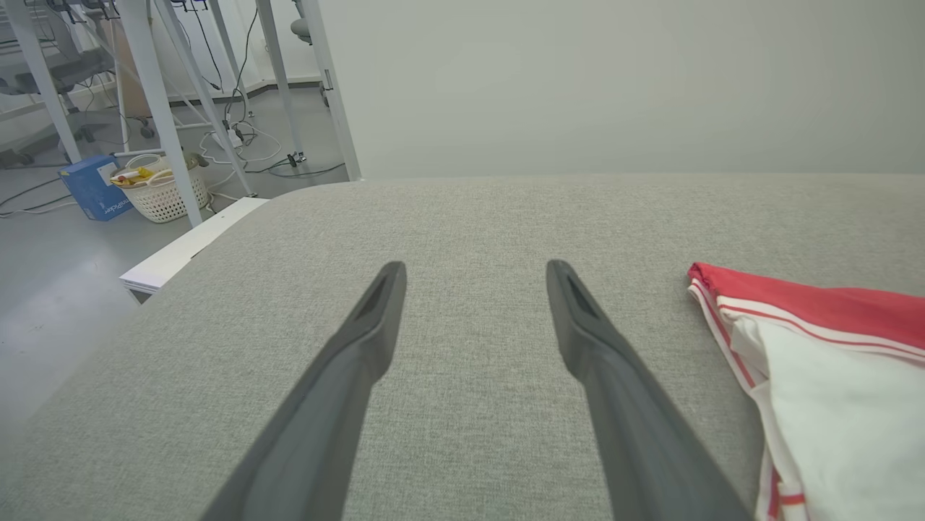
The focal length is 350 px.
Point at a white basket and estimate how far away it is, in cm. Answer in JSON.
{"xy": [163, 195], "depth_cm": 117.4}
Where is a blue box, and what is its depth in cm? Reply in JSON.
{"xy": [94, 188], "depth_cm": 123.5}
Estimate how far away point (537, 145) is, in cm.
65.9
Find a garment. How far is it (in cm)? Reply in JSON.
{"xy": [832, 362], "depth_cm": 16.9}
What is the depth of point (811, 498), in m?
0.132
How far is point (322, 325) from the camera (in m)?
0.255
